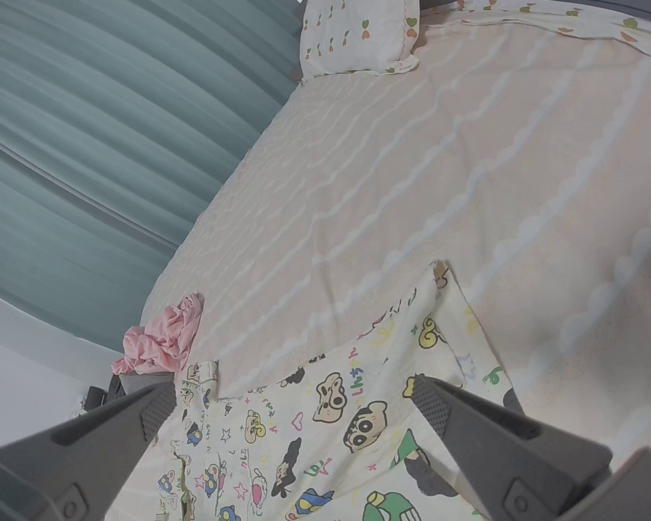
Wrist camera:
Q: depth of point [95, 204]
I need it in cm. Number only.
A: 120.8
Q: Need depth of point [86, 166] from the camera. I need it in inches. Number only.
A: 41.8
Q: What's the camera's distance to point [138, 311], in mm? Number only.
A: 1800
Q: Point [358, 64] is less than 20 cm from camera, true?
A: No
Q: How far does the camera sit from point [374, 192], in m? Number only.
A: 0.332
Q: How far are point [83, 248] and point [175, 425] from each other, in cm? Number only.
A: 175.4
